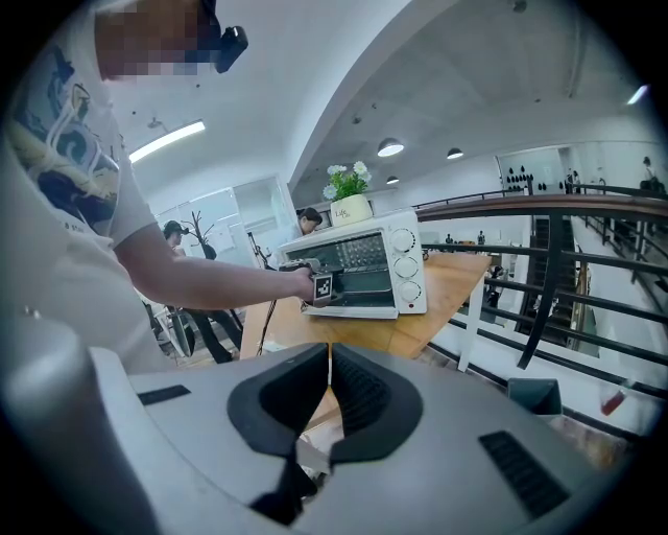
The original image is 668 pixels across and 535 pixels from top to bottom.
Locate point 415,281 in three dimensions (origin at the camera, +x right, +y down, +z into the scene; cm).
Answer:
(19.9, 3.7, 34.7)

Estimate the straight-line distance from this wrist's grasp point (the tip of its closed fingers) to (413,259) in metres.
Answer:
0.302

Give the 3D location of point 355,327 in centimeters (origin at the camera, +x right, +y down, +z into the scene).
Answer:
(6.8, 17.8, 43.5)

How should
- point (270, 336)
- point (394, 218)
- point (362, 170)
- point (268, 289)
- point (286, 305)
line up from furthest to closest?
point (286, 305) > point (270, 336) > point (362, 170) > point (394, 218) > point (268, 289)

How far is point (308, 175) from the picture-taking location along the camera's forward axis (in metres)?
4.381

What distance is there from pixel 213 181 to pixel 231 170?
0.394m

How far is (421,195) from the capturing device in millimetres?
5156

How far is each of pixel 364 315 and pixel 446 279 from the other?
347 millimetres

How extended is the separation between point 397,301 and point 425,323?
9.4 centimetres

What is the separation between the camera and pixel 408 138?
3179 mm

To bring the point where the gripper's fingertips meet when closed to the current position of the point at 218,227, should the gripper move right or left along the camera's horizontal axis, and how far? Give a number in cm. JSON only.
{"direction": "left", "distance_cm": 215.8}

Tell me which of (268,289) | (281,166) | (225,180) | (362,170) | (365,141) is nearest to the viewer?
(268,289)

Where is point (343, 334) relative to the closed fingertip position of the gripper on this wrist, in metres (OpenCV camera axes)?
(0.040, 0.140, 0.313)

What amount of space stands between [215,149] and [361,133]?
10.106 ft

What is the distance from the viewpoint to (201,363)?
5.187 feet

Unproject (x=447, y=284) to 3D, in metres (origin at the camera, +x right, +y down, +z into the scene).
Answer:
(0.400, 0.065, 0.475)

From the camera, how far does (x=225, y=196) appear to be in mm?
2576

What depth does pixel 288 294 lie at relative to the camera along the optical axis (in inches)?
11.91

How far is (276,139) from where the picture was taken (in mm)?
2629

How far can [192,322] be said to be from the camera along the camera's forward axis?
8.010 ft

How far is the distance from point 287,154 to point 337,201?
2959 millimetres

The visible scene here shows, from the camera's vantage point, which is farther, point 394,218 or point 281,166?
point 281,166

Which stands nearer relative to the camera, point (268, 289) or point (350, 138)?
point (268, 289)

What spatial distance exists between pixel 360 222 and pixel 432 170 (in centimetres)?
595.9

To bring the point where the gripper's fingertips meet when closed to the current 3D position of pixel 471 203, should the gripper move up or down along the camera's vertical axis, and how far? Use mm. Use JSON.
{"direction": "up", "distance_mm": 307}

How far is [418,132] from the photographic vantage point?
9.429 feet

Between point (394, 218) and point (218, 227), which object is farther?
point (218, 227)
